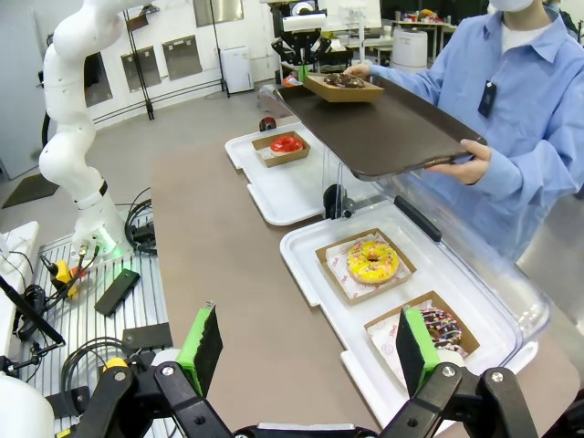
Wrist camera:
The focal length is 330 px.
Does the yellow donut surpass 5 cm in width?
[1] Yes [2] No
1
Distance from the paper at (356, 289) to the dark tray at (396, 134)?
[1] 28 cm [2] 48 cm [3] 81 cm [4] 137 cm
1
